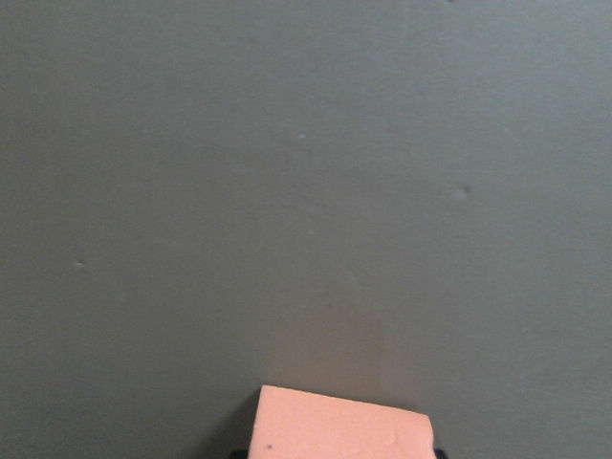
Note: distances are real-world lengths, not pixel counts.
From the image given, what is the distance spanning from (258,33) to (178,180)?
0.057 m

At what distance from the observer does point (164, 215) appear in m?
0.155

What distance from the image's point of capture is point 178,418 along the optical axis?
160 mm

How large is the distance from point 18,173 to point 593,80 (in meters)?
0.203

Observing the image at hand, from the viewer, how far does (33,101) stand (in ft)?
0.496

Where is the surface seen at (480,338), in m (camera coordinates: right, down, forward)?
(0.063, 0.039, 0.161)

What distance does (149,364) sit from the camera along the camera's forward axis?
0.159 m

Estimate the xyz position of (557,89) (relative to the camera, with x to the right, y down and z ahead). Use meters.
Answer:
(0.088, -0.050, 0.156)

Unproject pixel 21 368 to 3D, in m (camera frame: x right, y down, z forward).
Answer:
(-0.101, 0.049, 0.157)

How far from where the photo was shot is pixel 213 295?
158 mm

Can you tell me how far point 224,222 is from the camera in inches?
6.14

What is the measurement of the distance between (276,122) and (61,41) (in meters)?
0.078

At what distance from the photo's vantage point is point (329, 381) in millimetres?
161

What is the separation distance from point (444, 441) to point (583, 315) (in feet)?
0.226

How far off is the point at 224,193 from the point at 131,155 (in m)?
0.034

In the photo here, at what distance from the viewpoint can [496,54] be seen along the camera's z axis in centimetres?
15.4

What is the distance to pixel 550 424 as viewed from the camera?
0.164m

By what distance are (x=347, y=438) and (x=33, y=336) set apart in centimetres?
11.4
